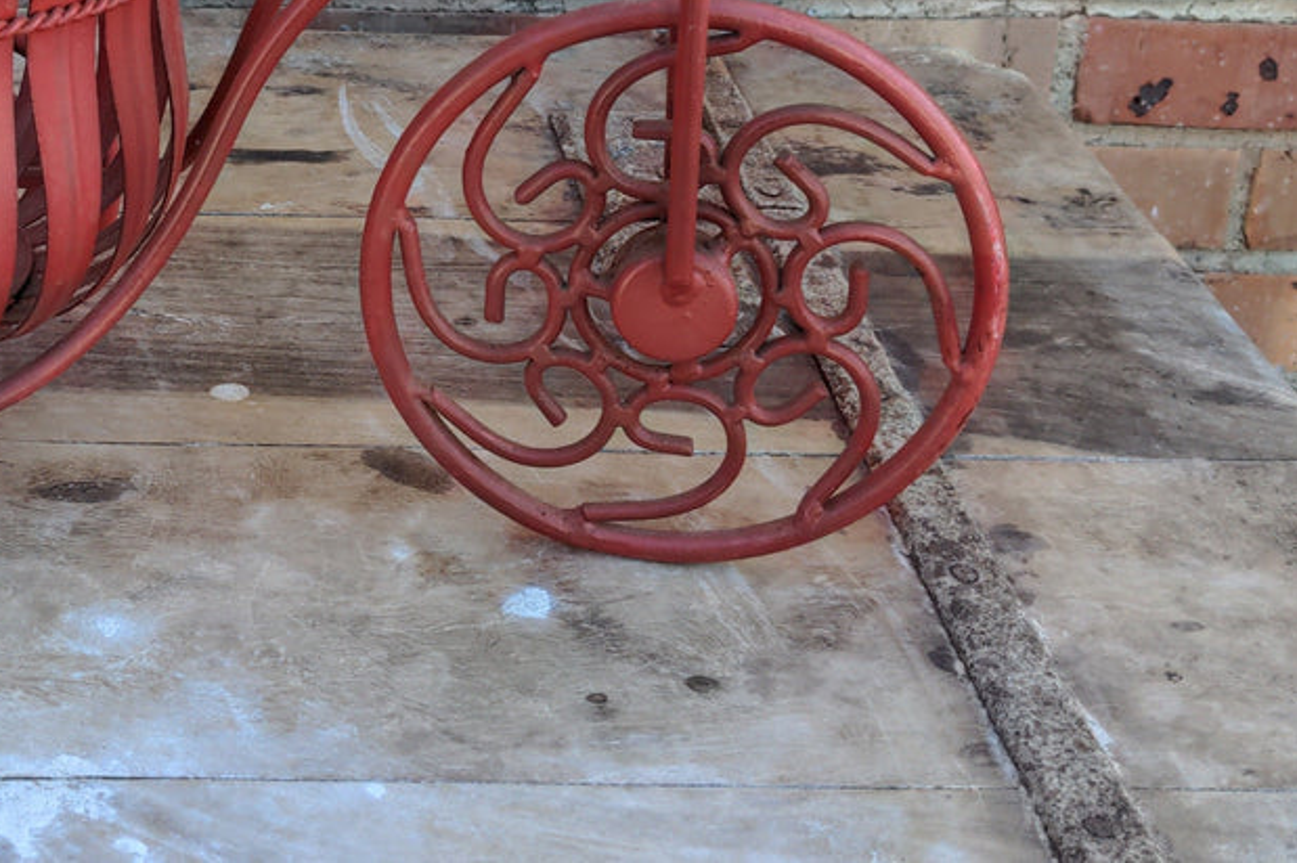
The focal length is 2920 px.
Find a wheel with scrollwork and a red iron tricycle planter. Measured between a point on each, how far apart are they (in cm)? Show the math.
Wheel with scrollwork: pixel (713, 344), depth ≈ 87.7 cm
Red iron tricycle planter: pixel (68, 118), depth ≈ 83.1 cm
Gap across the image ≈ 20.2 cm
Depth gap = 87.7 - 83.1 = 4.6 cm
Straight-line distance = √(gap across the image² + depth gap²) = √(20.2² + 4.6²) = 20.7 cm
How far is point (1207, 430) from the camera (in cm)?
92.6
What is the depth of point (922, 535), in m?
0.878
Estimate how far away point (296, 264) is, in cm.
103.0
